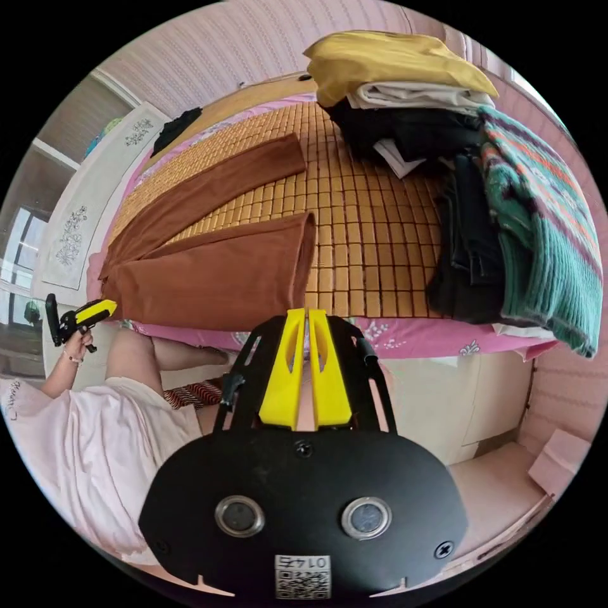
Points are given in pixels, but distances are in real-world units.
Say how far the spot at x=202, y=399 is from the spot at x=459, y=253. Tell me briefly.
About 27.4 inches, straight-line.
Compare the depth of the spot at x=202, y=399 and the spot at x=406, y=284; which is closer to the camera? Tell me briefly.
It looks like the spot at x=406, y=284 is nearer.
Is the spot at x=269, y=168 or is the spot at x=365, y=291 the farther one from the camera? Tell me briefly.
It would be the spot at x=269, y=168.
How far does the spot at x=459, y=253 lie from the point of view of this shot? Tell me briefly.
The spot at x=459, y=253 sits about 7.3 inches away.
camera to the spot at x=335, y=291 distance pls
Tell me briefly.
The depth is 11.2 inches.
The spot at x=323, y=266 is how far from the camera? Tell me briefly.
It's 11.6 inches away.
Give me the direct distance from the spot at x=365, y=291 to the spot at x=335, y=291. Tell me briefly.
About 1.9 inches, straight-line.
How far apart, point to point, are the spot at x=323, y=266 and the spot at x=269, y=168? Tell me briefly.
About 12.8 inches apart.
